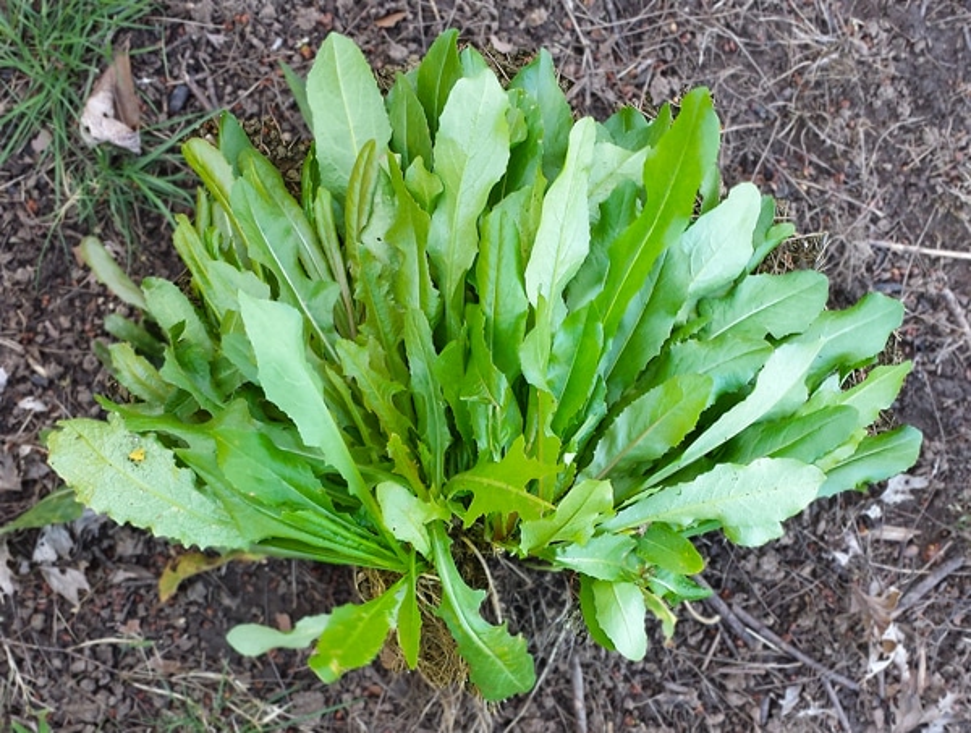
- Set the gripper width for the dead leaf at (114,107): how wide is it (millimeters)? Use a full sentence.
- To grasp the dead leaf at (114,107), the gripper must open about 34 millimetres.
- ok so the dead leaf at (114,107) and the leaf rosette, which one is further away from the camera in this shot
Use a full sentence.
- Looking at the dead leaf at (114,107) and the leaf rosette, the one further back is the dead leaf.
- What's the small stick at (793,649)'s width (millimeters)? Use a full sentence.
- A gripper closing on the small stick at (793,649) needs an opening of about 6 millimetres.
